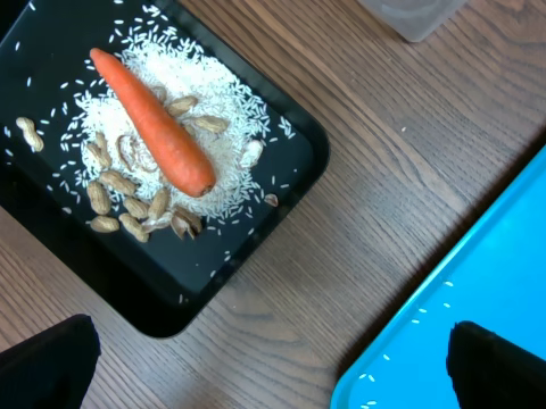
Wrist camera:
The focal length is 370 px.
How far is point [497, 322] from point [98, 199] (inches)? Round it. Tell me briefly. Around 12 inches, point to point.
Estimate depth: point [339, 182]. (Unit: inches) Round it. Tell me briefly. Roughly 11 inches.
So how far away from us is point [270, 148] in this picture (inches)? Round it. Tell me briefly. Point [270, 148] sits about 11 inches away.
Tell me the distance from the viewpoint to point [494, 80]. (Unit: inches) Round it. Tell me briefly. Point [494, 80] sits about 10 inches away.
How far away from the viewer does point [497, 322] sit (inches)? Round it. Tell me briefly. Estimated at 10 inches.
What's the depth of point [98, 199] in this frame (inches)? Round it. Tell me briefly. The camera is 11 inches from point [98, 199].
